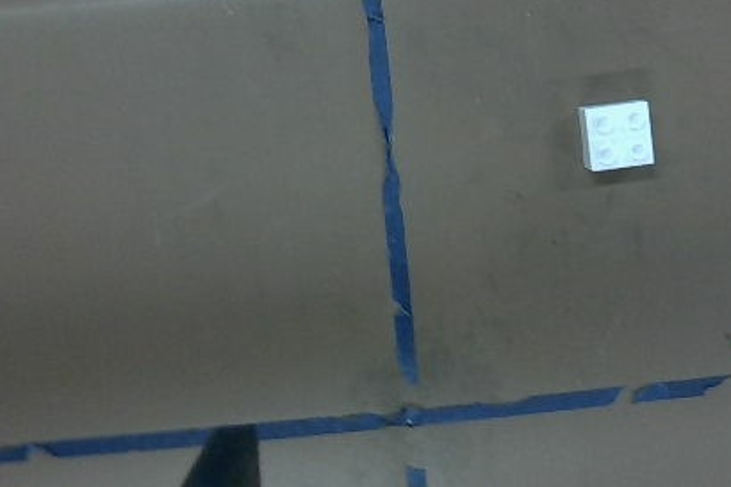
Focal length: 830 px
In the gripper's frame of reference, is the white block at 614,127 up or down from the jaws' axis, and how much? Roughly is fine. Up 4 cm
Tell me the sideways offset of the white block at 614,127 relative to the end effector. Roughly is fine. Right 7 cm
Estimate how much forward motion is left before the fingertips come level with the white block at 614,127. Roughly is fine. Approx. 26 cm
